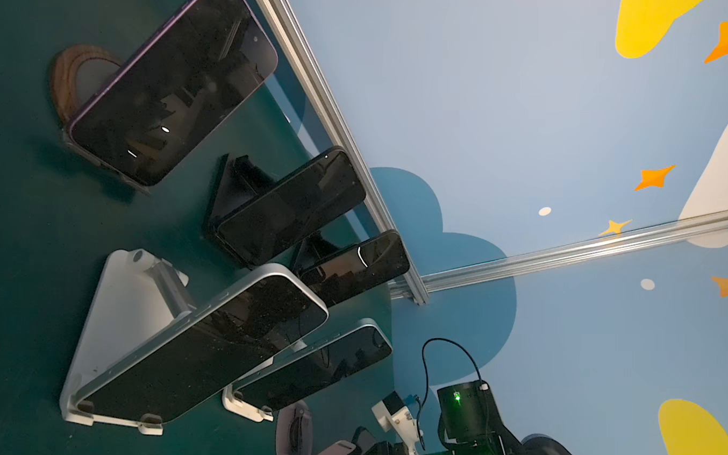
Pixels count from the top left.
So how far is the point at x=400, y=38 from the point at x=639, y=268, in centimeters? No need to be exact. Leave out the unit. 73
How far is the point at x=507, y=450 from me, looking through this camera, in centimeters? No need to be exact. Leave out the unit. 39
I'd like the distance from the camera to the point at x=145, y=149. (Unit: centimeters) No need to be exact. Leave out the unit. 26
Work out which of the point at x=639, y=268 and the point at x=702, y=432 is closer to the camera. point at x=702, y=432
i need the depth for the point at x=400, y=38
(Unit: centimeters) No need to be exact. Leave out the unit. 51
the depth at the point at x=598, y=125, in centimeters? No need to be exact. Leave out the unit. 62
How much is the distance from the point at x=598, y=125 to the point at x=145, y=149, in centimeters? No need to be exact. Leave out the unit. 66
